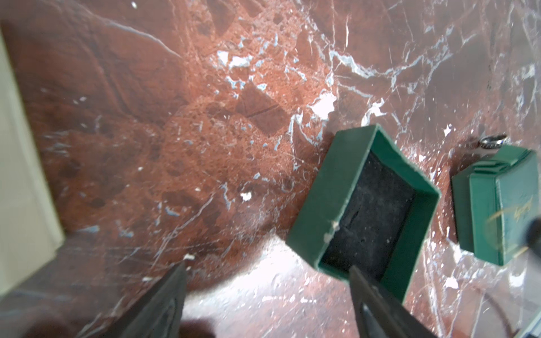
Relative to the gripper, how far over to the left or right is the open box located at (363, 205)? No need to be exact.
Right: 6 centimeters.

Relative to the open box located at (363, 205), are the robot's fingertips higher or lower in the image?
Lower.

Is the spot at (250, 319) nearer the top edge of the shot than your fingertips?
No.

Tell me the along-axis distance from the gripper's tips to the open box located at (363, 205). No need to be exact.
4 centimeters.

